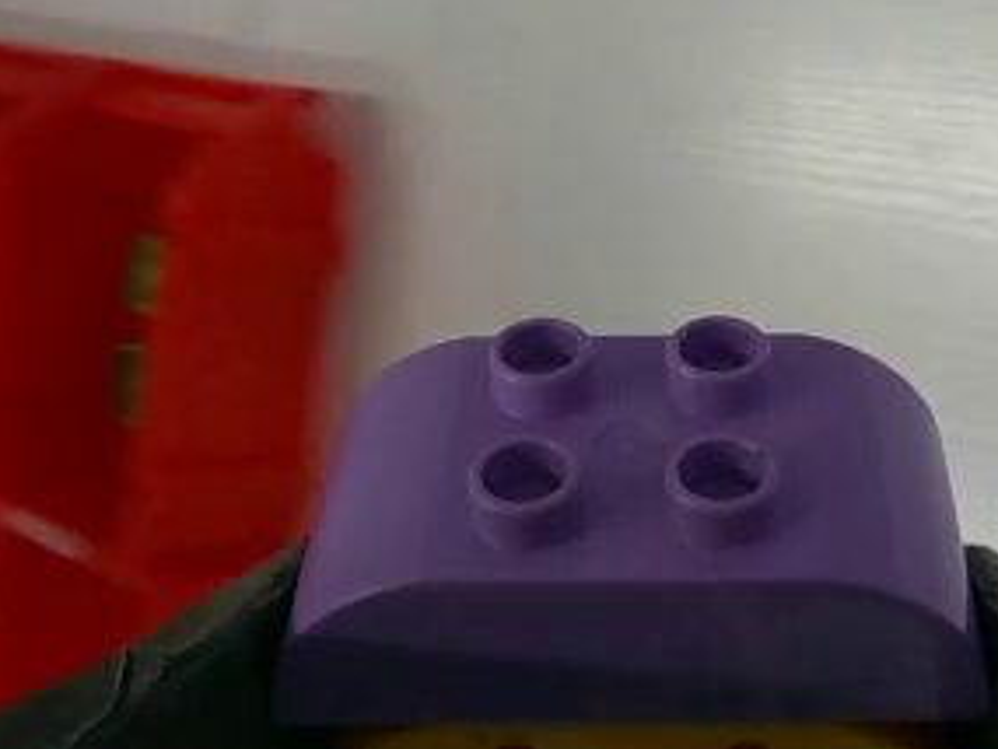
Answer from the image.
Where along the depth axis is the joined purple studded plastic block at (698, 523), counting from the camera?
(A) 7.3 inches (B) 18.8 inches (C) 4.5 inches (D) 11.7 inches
C

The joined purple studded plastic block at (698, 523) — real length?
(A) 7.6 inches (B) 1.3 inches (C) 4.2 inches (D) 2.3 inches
D

